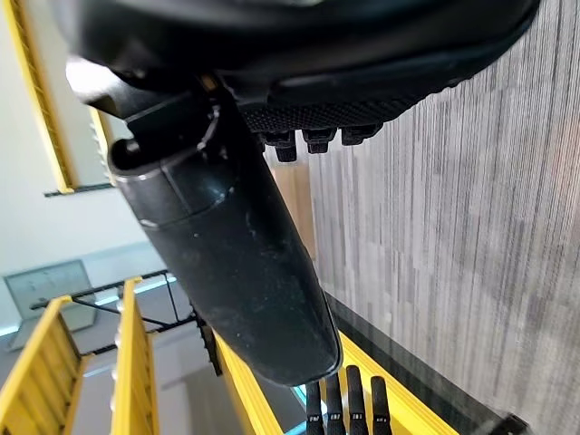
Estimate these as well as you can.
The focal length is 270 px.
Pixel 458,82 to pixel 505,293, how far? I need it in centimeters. 74.4
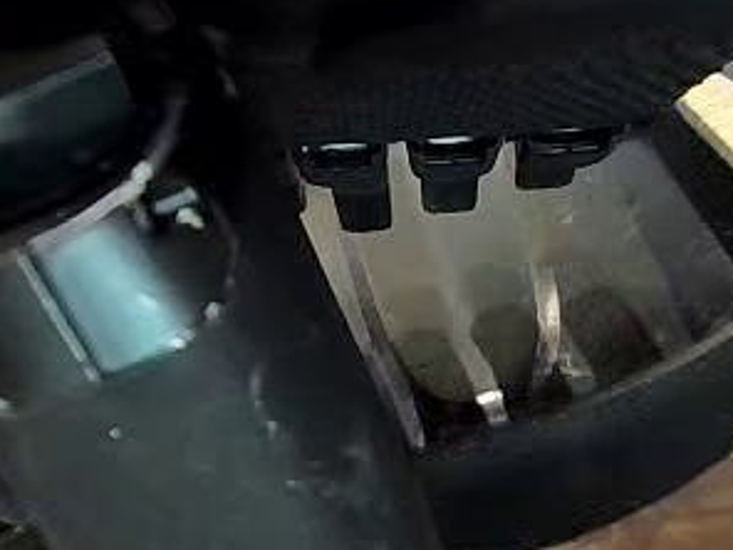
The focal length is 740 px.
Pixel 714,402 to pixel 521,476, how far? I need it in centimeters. 3.9
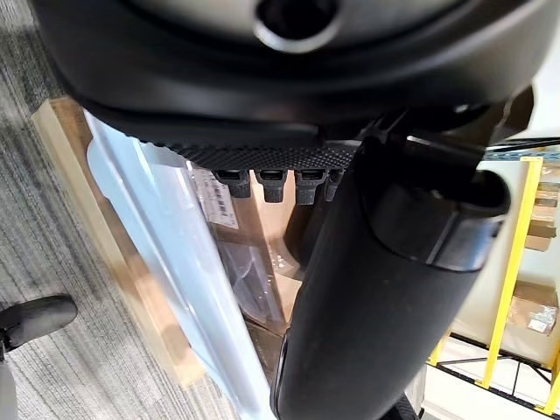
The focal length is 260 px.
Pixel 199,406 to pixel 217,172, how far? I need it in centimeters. 92.6
